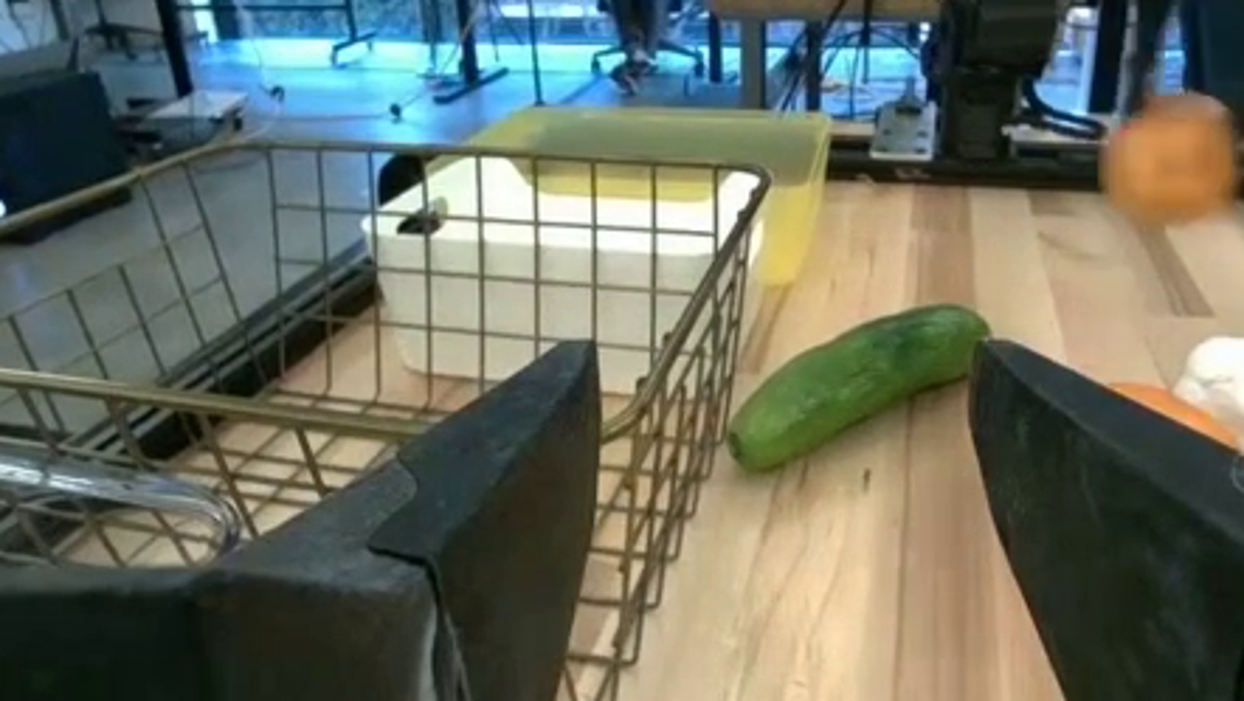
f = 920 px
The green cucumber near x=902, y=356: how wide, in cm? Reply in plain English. Width-wise, the green cucumber near x=902, y=356 comes in at 4.0 cm.
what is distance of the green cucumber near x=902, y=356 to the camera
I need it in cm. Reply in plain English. The camera is separated from the green cucumber near x=902, y=356 by 42.2 cm.
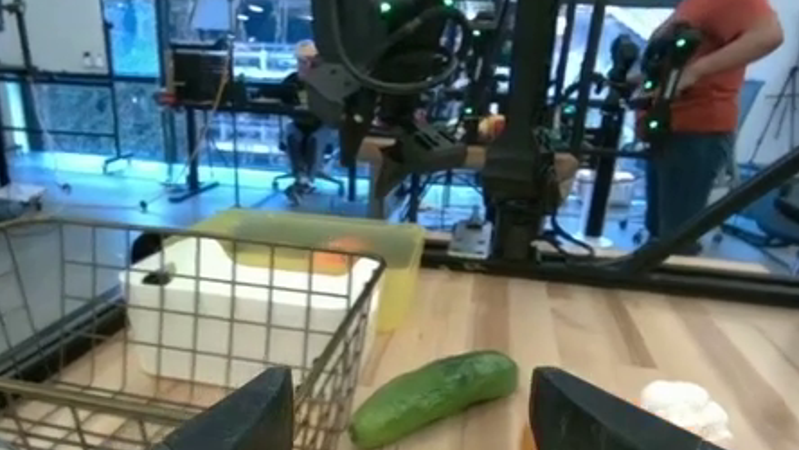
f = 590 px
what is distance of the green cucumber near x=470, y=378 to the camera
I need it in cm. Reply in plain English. The camera is separated from the green cucumber near x=470, y=378 by 43.0 cm.
